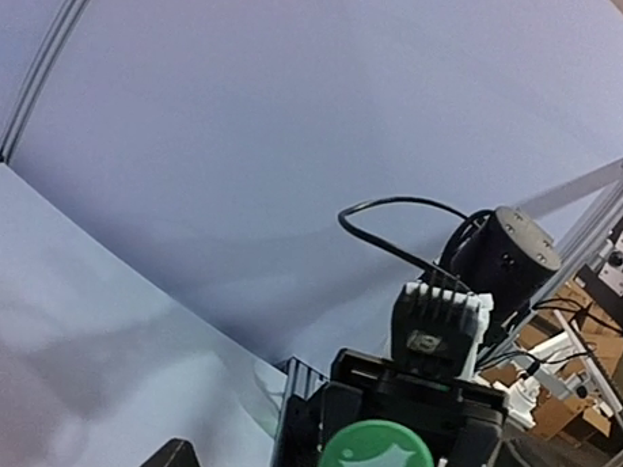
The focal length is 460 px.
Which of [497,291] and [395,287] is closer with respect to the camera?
[497,291]

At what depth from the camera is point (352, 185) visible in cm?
79.0

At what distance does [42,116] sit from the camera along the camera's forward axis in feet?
2.60

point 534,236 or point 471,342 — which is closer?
point 471,342

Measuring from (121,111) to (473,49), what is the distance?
0.63 metres

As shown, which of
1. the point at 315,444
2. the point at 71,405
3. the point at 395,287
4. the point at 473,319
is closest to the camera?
the point at 473,319

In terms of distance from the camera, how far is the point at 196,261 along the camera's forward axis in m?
0.85

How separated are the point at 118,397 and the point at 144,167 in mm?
421

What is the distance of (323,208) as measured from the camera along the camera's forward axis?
0.81 m

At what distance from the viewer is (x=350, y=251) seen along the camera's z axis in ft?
2.71

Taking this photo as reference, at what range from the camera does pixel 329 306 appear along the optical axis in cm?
86.4

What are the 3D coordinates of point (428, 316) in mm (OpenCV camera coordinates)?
(48, 34, 183)

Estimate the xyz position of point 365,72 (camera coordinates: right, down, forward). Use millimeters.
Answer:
(88, -266, 729)

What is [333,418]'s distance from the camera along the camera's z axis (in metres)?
0.22

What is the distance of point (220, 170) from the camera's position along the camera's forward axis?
0.80 meters

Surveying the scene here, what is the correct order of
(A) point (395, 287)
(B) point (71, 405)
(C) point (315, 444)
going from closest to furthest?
1. (B) point (71, 405)
2. (C) point (315, 444)
3. (A) point (395, 287)

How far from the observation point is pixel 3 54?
627 millimetres

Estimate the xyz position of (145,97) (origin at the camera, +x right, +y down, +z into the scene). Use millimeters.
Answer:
(-298, -241, 768)

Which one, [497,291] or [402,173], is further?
[402,173]

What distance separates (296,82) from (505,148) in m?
0.38

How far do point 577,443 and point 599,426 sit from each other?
0.26 metres

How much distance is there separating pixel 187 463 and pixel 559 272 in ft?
2.83

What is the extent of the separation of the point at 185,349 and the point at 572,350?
2.669 feet
